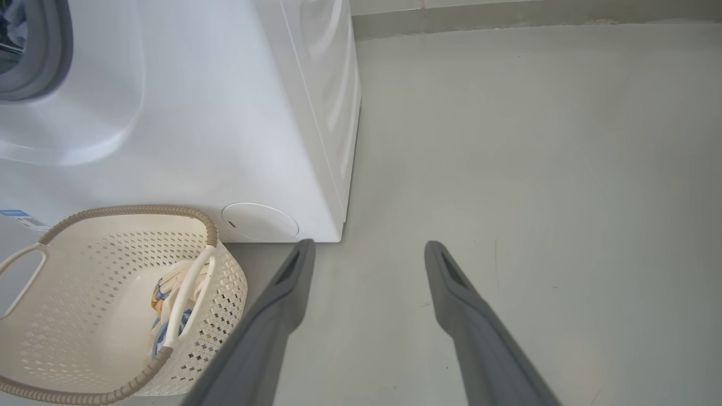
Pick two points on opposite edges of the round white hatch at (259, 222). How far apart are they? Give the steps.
Actual span ≈ 10.5 cm
Edges: (224, 222), (296, 222)
Span in pixels = 296 - 224 = 72 px
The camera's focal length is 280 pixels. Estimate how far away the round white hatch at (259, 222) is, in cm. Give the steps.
Depth = focal length · actual span / span in pixels = 280 · 10.5 / 72 = 40.8 cm
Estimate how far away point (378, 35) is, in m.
0.780
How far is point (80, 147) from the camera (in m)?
0.296
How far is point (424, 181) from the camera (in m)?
0.486
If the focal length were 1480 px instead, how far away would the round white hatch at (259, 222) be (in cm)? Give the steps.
Depth = focal length · actual span / span in pixels = 1480 · 10.5 / 72 = 215.8 cm
